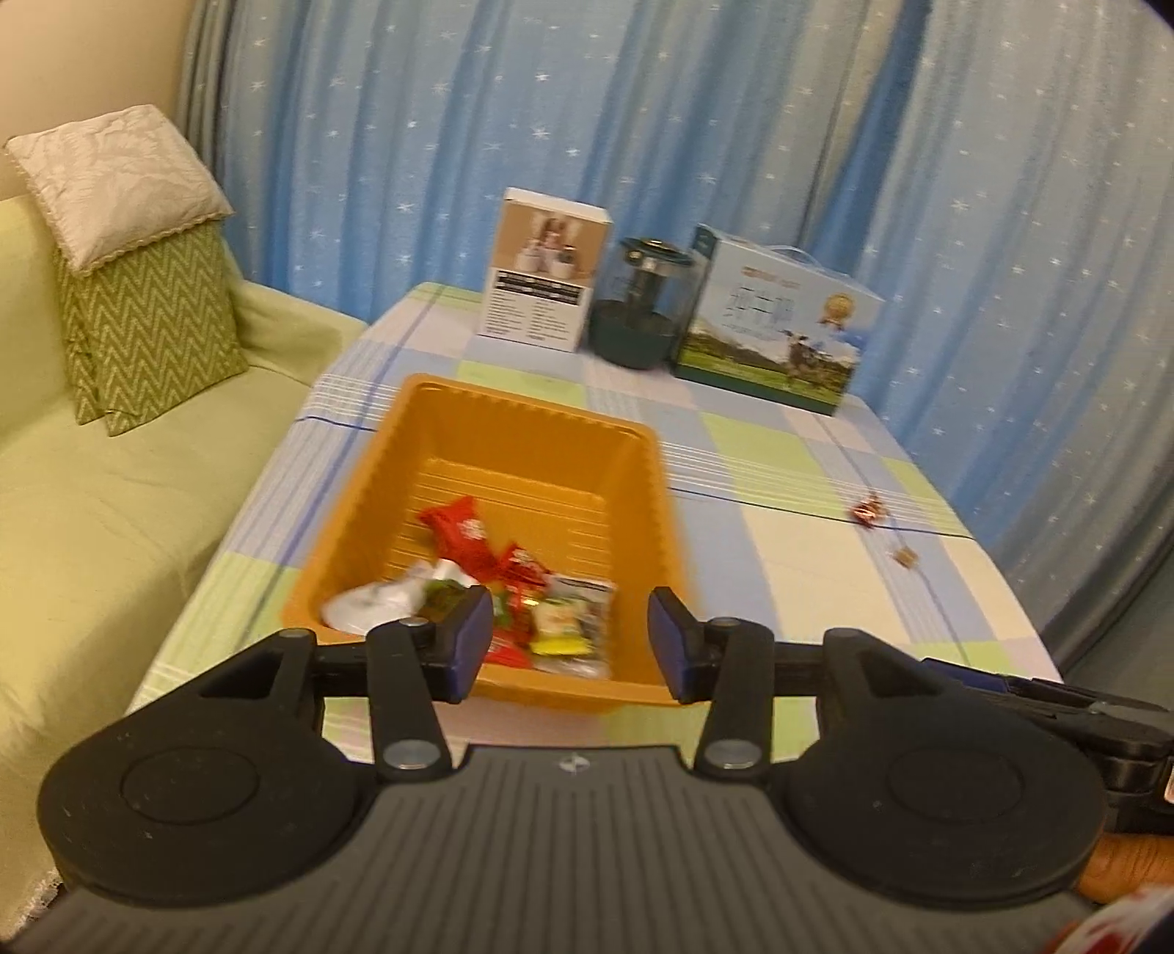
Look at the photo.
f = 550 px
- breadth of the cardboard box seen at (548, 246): 13.3 centimetres
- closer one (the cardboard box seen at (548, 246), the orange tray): the orange tray
